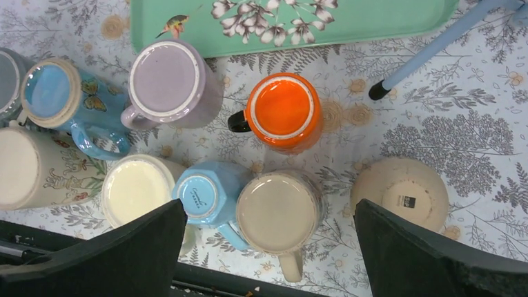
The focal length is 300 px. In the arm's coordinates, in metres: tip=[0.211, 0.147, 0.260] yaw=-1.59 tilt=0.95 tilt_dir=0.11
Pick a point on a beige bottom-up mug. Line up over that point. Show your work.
Beige bottom-up mug: at (281, 202)
Where the gripper would land: (295, 197)
Error right in the picture ≈ -0.013 m
Error up in the picture ≈ -0.003 m
Picture right, in the arm's axes = (cos(yaw), sin(yaw)) = (cos(-1.59), sin(-1.59)) = (-0.019, -1.000)
Picture up, in the arm's axes = (-sin(yaw), cos(yaw)) = (1.000, -0.019)
Move = error right × picture right + error up × picture up = -0.013 × (-0.019, -1.000) + (-0.003) × (1.000, -0.019) = (-0.003, 0.013) m
Target = tip + move = (0.211, 0.147) + (-0.003, 0.013) = (0.208, 0.160) m
Length of the move = √((-0.003)² + 0.013²) = 0.013 m
Lined up already (within 0.02 m)? 0.013 < 0.02, so yes
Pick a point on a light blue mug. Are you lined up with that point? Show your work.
Light blue mug: at (210, 186)
Where the gripper would land: (295, 197)
Error right in the picture ≈ -0.092 m
Error up in the picture ≈ 0.011 m
Picture right, in the arm's axes = (cos(yaw), sin(yaw)) = (cos(-1.59), sin(-1.59)) = (-0.019, -1.000)
Picture up, in the arm's axes = (-sin(yaw), cos(yaw)) = (1.000, -0.019)
Move = error right × picture right + error up × picture up = -0.092 × (-0.019, -1.000) + 0.011 × (1.000, -0.019) = (0.013, 0.092) m
Target = tip + move = (0.211, 0.147) + (0.013, 0.092) = (0.224, 0.239) m
Length of the move = √(0.013² + 0.092²) = 0.093 m
Lined up (within 0.02 m)? 0.093 ≥ 0.02, so no
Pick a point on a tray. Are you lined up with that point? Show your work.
Tray: at (315, 22)
Where the gripper would land: (295, 197)
Error right in the picture ≈ 0.017 m
Error up in the picture ≈ 0.233 m
Picture right, in the arm's axes = (cos(yaw), sin(yaw)) = (cos(-1.59), sin(-1.59)) = (-0.019, -1.000)
Picture up, in the arm's axes = (-sin(yaw), cos(yaw)) = (1.000, -0.019)
Move = error right × picture right + error up × picture up = 0.017 × (-0.019, -1.000) + 0.233 × (1.000, -0.019) = (0.233, -0.021) m
Target = tip + move = (0.211, 0.147) + (0.233, -0.021) = (0.444, 0.126) m
Length of the move = √(0.233² + (-0.021)²) = 0.234 m
Lined up (within 0.02 m)? 0.234 ≥ 0.02, so no
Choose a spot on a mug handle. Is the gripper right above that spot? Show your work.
Mug handle: at (96, 152)
Where the gripper would land: (295, 197)
Error right in the picture ≈ -0.256 m
Error up in the picture ≈ 0.055 m
Picture right, in the arm's axes = (cos(yaw), sin(yaw)) = (cos(-1.59), sin(-1.59)) = (-0.019, -1.000)
Picture up, in the arm's axes = (-sin(yaw), cos(yaw)) = (1.000, -0.019)
Move = error right × picture right + error up × picture up = -0.256 × (-0.019, -1.000) + 0.055 × (1.000, -0.019) = (0.060, 0.255) m
Target = tip + move = (0.211, 0.147) + (0.060, 0.255) = (0.271, 0.402) m
Length of the move = √(0.060² + 0.255²) = 0.262 m
Lined up (within 0.02 m)? 0.262 ≥ 0.02, so no
